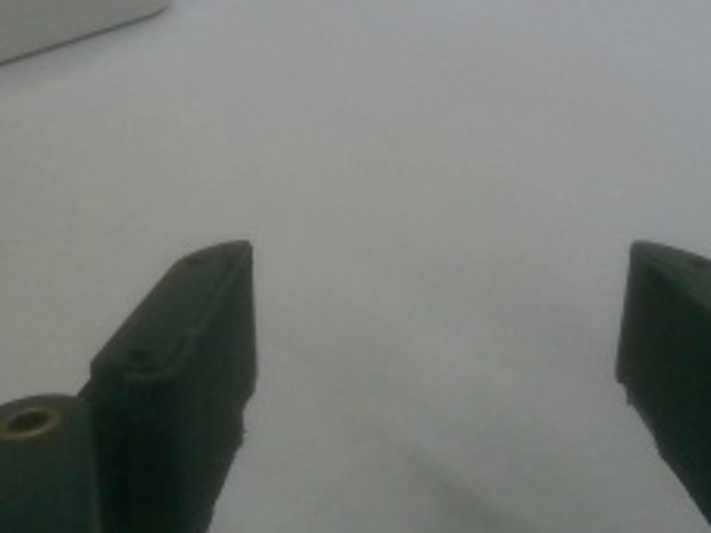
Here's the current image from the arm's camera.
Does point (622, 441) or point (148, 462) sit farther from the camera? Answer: point (622, 441)
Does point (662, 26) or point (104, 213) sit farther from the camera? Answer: point (662, 26)
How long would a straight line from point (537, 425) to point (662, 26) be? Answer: 0.172 metres
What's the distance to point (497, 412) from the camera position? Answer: 0.155 metres
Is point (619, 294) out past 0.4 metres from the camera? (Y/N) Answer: N
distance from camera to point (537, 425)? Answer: 0.153 metres
